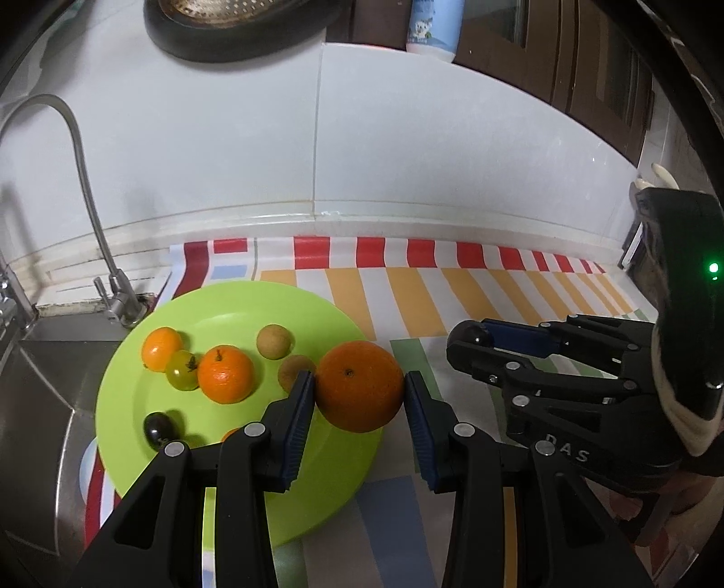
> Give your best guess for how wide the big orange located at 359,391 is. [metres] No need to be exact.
0.04 metres
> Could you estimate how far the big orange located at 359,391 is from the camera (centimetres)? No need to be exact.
10 centimetres
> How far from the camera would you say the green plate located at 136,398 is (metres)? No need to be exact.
0.15 metres
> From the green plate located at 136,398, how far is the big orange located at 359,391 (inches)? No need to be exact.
7 inches
